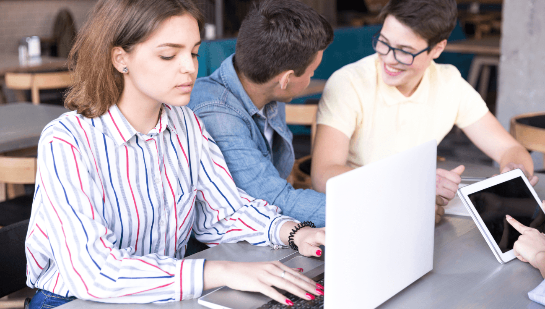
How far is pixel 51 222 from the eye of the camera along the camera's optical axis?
93 centimetres

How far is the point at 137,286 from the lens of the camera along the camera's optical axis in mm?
912

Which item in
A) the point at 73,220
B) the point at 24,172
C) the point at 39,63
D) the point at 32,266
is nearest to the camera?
the point at 73,220

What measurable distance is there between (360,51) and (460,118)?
11.5 feet

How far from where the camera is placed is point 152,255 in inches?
39.2

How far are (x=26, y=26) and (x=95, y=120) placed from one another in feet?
22.2

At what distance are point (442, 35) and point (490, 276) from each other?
39.7 inches

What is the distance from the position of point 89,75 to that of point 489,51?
191 inches

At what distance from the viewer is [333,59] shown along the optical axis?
16.2ft

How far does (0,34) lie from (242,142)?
646cm

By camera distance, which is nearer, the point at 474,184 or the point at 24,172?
the point at 474,184

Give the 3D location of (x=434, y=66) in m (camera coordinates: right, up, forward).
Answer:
(0.61, 0.33, 1.92)

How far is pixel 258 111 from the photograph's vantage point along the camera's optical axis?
1515mm

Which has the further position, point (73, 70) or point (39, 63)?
point (39, 63)

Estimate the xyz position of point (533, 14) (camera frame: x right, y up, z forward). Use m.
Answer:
(1.69, 0.90, 3.28)

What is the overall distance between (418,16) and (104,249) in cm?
127

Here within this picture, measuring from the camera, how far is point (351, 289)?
0.80 m

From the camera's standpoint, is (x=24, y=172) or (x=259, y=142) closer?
(x=259, y=142)

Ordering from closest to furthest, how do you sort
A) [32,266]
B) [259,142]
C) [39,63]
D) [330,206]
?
1. [330,206]
2. [32,266]
3. [259,142]
4. [39,63]

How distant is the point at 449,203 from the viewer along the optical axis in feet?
4.60

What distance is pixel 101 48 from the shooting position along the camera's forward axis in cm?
104

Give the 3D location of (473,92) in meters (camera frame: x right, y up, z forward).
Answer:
(0.74, 0.23, 1.88)

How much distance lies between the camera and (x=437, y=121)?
1897mm
